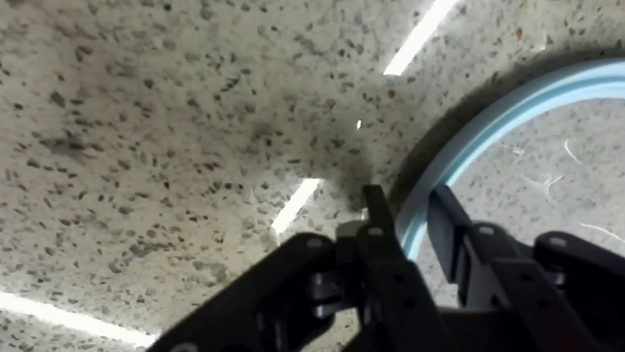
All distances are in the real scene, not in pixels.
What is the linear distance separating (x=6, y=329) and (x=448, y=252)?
6.71 inches

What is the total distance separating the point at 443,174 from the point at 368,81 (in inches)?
1.88

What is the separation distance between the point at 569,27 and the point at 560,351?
5.42 inches

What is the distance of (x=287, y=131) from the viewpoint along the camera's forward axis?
0.157 m

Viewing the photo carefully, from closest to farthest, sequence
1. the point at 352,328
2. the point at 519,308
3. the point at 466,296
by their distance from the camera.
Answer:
the point at 519,308 → the point at 466,296 → the point at 352,328

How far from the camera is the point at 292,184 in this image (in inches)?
6.60

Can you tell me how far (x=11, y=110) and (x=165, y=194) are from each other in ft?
0.173

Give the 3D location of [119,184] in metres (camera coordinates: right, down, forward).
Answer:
(-0.068, 0.003, 0.154)

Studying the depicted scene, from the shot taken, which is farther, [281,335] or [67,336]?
[67,336]

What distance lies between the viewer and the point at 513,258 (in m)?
0.107

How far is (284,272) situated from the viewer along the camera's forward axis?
0.108m

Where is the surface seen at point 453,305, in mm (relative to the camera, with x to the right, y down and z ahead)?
(72, 66, 215)

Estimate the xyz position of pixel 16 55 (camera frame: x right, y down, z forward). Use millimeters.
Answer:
(-87, -36, 131)

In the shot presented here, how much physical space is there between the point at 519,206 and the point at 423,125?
0.069m

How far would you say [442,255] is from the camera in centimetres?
15.3

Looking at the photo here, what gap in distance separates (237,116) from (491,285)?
0.321 ft

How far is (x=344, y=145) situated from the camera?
0.538 feet

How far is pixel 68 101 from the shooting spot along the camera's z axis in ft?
0.455

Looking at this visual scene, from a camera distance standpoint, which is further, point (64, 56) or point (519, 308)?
point (64, 56)

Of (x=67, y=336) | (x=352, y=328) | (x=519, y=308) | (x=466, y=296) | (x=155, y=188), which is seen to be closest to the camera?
(x=519, y=308)

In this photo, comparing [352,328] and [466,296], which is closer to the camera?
[466,296]

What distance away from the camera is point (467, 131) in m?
0.165

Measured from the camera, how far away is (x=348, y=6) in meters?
0.142
